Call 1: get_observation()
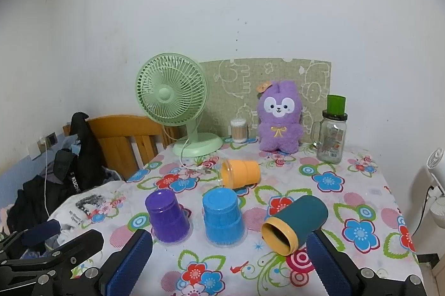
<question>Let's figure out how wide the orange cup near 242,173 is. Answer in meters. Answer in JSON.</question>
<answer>{"estimate_m": 0.062}</answer>
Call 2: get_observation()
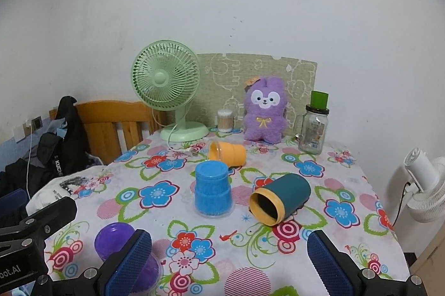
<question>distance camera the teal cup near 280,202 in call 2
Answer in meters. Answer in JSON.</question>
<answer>{"estimate_m": 0.286}</answer>
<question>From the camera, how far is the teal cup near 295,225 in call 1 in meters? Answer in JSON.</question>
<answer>{"estimate_m": 0.263}</answer>
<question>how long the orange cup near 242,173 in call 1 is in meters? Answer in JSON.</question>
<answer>{"estimate_m": 0.092}</answer>
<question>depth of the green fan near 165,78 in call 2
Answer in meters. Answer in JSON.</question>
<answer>{"estimate_m": 0.467}</answer>
